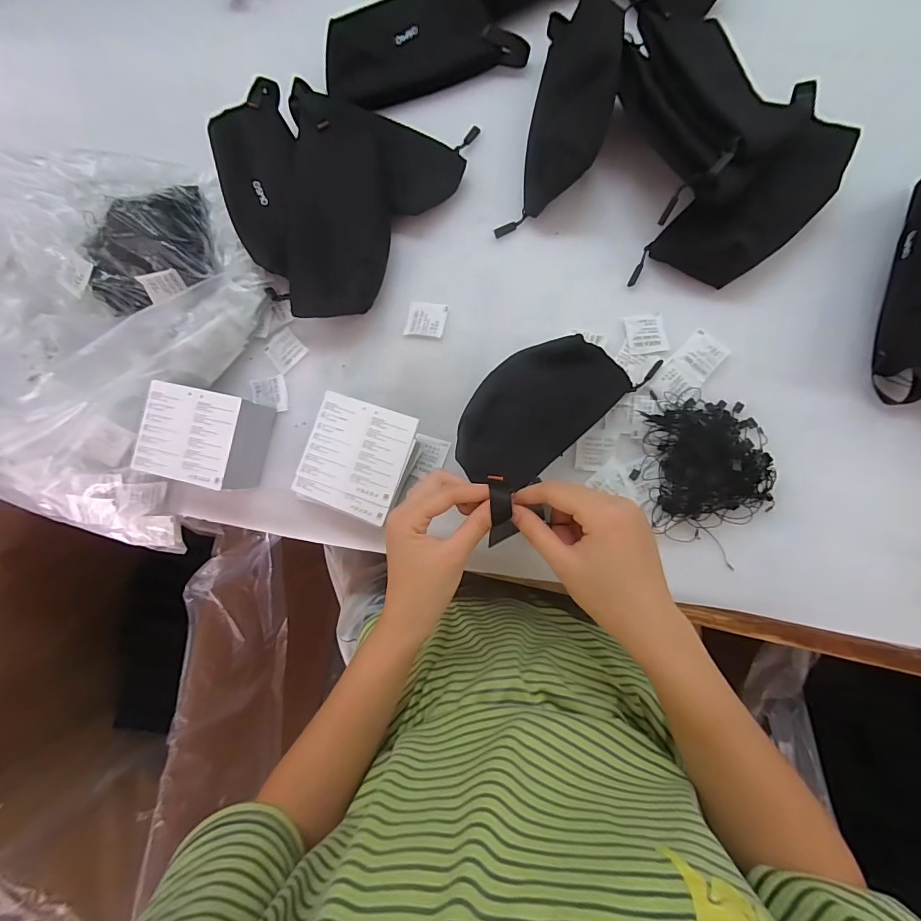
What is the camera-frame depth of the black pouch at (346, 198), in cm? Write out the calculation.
Edge pixels: (302, 80), (299, 318)
Physical size across the view ≈ 24.0 cm
Apparent size = sqrt((302 - 299)^2 + (318 - 80)^2) = 238 px
Focal length ≈ 430 px
Depth = focal length * physical size / apparent size = 430 * 24.0 / 238 = 43.4 cm
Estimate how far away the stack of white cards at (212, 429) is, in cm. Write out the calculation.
Edge pixels: (140, 423), (267, 454)
Physical size across the view ≈ 13.3 cm
Apparent size = sqrt((267 - 140)^2 + (454 - 423)^2) = 131 px
Depth = focal length * physical size / apparent size = 430 * 13.3 / 131 = 43.7 cm
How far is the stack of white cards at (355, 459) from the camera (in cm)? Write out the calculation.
Edge pixels: (376, 405), (337, 511)
Physical size across the view ≈ 11.3 cm
Apparent size = sqrt((376 - 337)^2 + (511 - 405)^2) = 113 px
Depth = focal length * physical size / apparent size = 430 * 11.3 / 113 = 43.0 cm
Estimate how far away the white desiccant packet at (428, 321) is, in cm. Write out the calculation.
Edge pixels: (406, 320), (446, 320)
Physical size across the view ≈ 4.3 cm
Apparent size = 446 - 406 = 40 px
Depth = focal length * physical size / apparent size = 430 * 4.3 / 40 = 46.2 cm
